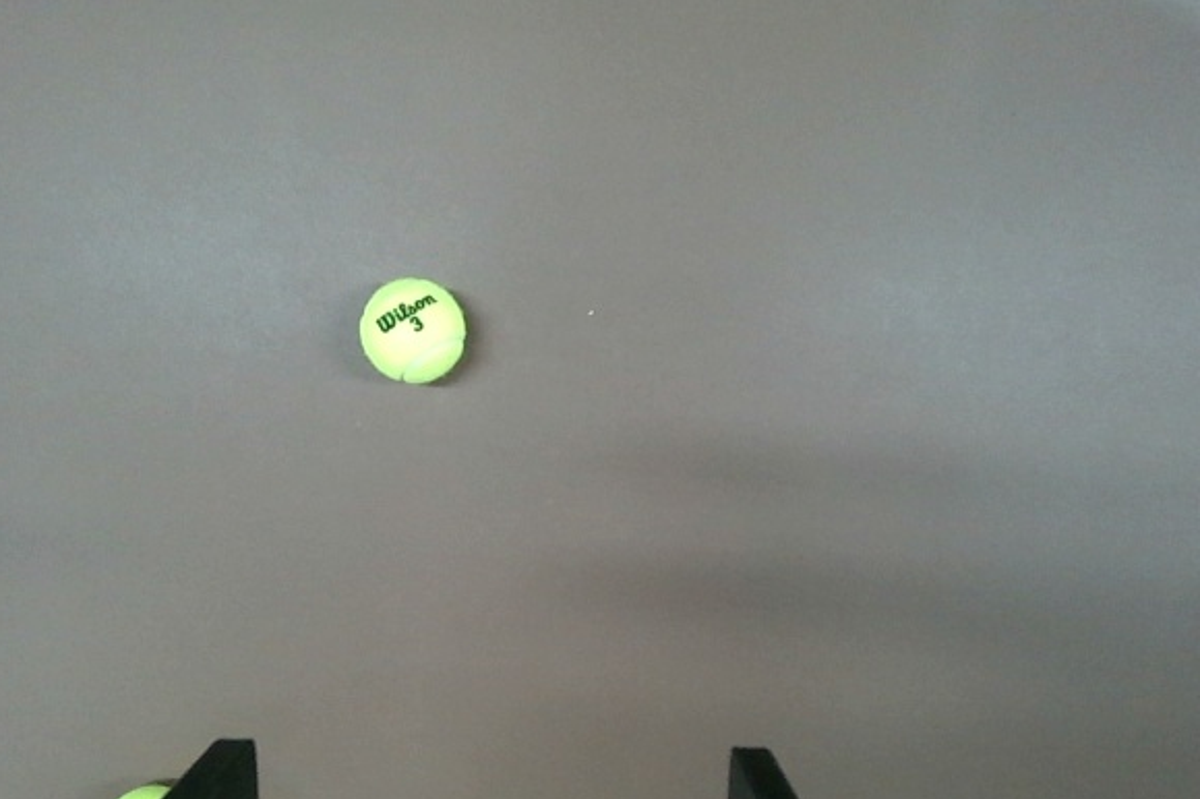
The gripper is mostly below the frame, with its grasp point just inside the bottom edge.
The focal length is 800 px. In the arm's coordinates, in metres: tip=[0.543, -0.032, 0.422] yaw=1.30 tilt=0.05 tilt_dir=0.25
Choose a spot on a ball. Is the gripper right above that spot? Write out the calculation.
Ball: at (410, 330)
Where the gripper would land: (516, 498)
Offset right in the picture ≈ -0.064 m
Offset up in the picture ≈ 0.118 m
Picture right, in the arm's axes = (cos(yaw), sin(yaw)) = (cos(1.30), sin(1.30)) = (0.267, 0.964)
Picture up, in the arm's axes = (-sin(yaw), cos(yaw)) = (-0.964, 0.267)
Move = offset right × picture right + offset up × picture up = -0.064 × (0.267, 0.964) + 0.118 × (-0.964, 0.267) = (-0.131, -0.030) m
Goal = tip + move = (0.543, -0.032) + (-0.131, -0.030) = (0.412, -0.062) m
Length of the move = √((-0.131)² + (-0.030)²) = 0.134 m
Lined up (within 0.02 m)? 0.134 ≥ 0.02, so no
